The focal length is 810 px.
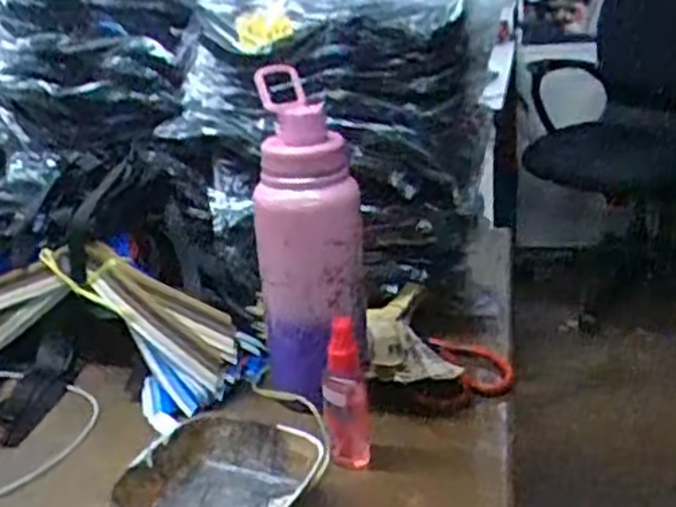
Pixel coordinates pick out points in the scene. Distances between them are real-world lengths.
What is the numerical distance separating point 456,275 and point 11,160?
0.511 m

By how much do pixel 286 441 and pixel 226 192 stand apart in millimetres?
288

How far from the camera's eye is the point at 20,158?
2.929 ft

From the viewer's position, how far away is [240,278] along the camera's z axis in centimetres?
85.7

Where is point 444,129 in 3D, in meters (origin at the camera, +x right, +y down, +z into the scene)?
(0.098, -0.114, 0.745)

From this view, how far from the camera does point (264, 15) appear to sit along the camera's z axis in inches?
30.25

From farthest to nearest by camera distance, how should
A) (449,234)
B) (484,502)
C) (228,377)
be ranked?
(449,234)
(228,377)
(484,502)

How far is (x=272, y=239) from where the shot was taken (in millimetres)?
647

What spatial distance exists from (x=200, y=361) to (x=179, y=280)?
127 mm

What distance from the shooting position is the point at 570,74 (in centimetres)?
233.1

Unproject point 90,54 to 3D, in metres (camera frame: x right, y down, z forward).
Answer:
(-0.252, -0.203, 0.813)

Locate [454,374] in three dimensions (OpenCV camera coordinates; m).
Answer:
(0.098, 0.103, 0.687)

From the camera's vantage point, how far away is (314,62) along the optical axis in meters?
0.765

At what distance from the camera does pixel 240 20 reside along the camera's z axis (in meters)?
0.783

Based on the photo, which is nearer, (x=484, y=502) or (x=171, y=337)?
(x=484, y=502)

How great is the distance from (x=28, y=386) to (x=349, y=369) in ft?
1.247

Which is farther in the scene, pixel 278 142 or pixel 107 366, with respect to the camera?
pixel 107 366

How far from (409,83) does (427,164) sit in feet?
0.263

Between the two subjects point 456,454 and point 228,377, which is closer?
point 456,454

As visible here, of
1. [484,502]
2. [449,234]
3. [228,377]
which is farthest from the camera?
[449,234]

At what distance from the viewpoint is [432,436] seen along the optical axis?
25.70 inches

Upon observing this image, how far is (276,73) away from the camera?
0.676m

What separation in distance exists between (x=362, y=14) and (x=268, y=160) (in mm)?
195
